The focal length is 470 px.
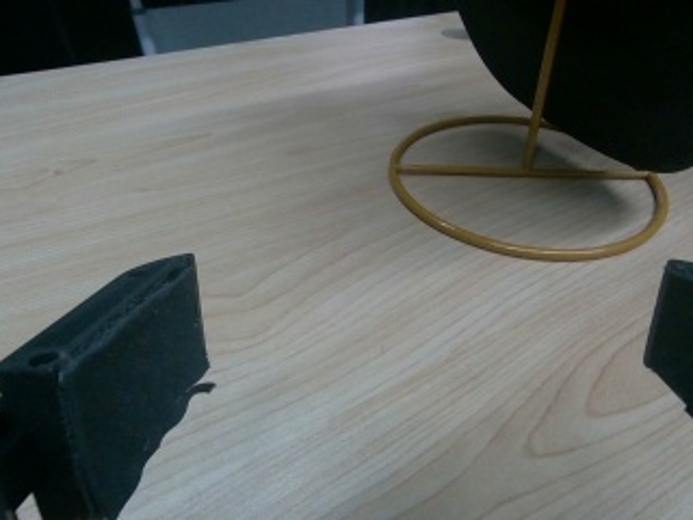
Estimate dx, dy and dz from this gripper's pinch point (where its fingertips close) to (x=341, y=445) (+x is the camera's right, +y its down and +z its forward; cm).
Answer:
(-2.0, 5.2, 3.9)

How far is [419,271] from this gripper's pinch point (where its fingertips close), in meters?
0.10

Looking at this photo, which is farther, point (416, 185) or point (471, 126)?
point (471, 126)

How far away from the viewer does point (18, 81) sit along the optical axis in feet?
1.36

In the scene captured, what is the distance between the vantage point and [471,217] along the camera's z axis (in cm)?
24.6

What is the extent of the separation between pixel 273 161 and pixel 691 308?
25.7 cm

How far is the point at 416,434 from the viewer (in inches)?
6.03

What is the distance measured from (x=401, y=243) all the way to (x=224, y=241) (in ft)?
0.29

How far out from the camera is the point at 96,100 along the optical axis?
379 millimetres

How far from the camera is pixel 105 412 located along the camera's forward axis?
6.6 cm

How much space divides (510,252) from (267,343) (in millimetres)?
120

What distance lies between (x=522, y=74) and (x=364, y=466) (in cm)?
23.0

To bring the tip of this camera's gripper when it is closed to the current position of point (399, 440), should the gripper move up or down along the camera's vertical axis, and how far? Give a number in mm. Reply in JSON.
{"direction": "down", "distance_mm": 51}

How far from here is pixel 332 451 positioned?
0.493 ft

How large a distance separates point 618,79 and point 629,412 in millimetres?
148

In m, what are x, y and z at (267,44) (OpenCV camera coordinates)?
(-0.080, -0.221, 0.489)

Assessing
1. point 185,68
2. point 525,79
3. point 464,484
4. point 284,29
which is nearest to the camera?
point 464,484

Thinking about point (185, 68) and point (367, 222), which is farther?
point (185, 68)

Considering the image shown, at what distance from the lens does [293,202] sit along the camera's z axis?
26.2 cm

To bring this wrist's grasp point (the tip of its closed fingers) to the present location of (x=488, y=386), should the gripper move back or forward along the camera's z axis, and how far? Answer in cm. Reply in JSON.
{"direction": "forward", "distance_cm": 5.3}

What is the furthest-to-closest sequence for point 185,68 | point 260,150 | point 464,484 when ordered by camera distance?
point 185,68
point 260,150
point 464,484

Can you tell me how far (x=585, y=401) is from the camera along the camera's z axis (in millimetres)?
158

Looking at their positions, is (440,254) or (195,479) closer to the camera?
(195,479)

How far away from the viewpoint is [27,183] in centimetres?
28.5

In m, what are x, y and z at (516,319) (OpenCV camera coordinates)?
(0.070, 0.025, 0.190)

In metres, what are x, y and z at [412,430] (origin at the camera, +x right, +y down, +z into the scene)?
(0.022, 0.056, 0.155)

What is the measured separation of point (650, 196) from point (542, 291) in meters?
0.12
